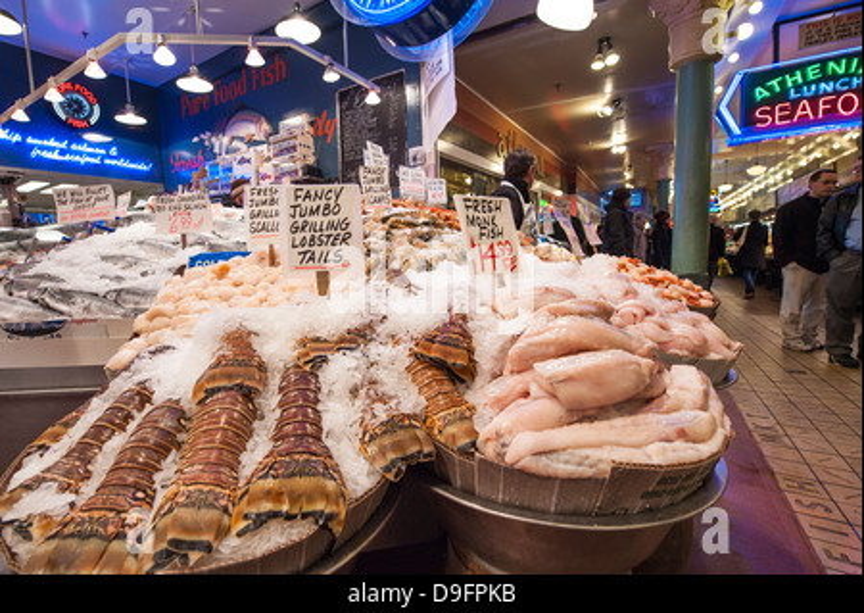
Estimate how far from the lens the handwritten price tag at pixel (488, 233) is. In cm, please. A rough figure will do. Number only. 136
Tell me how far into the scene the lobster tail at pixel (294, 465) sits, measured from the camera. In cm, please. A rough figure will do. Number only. 73
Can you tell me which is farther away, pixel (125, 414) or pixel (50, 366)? pixel (50, 366)
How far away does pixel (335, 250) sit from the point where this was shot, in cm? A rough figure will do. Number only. 123
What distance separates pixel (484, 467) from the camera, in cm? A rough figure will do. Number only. 78
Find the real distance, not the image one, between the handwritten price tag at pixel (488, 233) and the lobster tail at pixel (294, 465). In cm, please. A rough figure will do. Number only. 82
